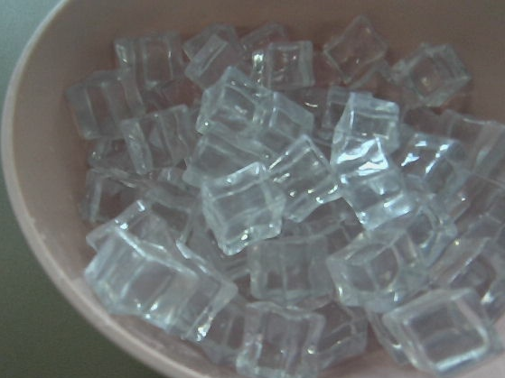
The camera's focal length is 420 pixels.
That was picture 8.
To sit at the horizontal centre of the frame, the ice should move left.
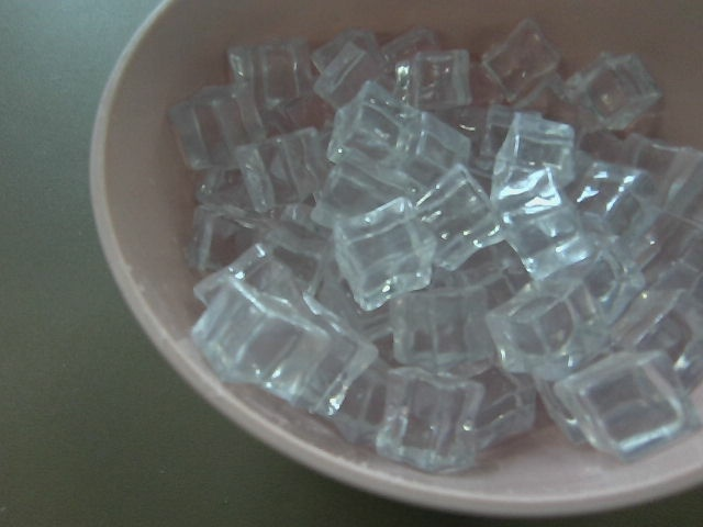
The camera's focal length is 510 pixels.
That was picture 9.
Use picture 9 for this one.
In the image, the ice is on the right.
